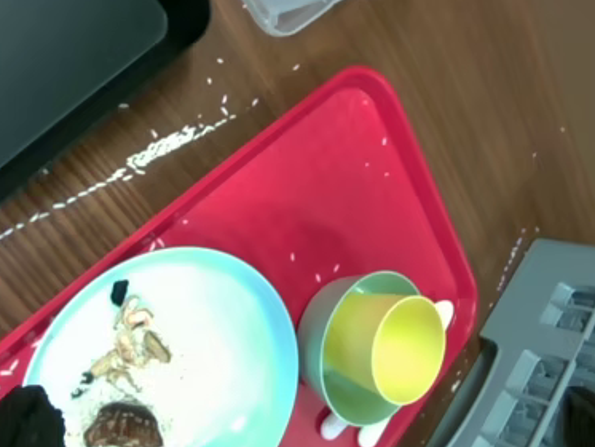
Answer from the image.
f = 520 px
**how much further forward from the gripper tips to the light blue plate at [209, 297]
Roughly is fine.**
0.22 meters.

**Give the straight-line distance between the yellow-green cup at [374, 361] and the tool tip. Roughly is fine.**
0.25 meters.

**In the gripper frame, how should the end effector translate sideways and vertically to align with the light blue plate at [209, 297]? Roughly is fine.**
Left by 0.06 meters, then down by 0.12 meters.

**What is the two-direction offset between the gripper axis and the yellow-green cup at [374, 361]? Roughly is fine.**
Right by 0.04 meters, then down by 0.15 meters.

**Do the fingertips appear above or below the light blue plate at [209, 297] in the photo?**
Below.

